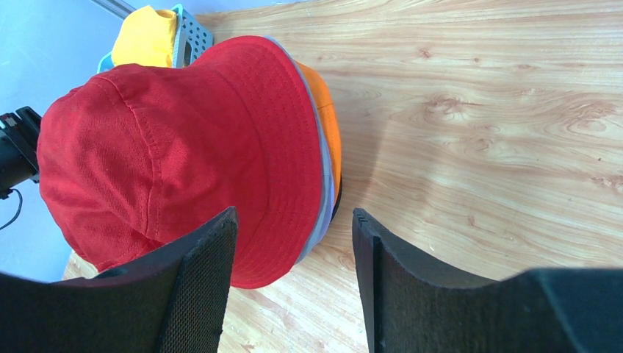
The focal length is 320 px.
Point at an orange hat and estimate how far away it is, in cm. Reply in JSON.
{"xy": [319, 88], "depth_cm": 26.1}
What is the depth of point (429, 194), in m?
0.327
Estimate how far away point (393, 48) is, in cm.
38.9
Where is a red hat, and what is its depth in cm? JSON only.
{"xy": [172, 143], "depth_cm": 18.8}
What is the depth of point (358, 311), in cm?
34.0
